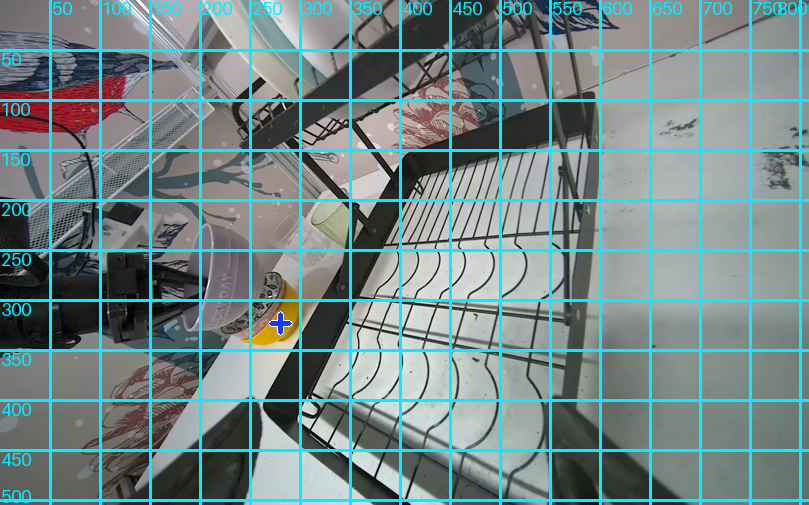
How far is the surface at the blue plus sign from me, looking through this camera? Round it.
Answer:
46 cm
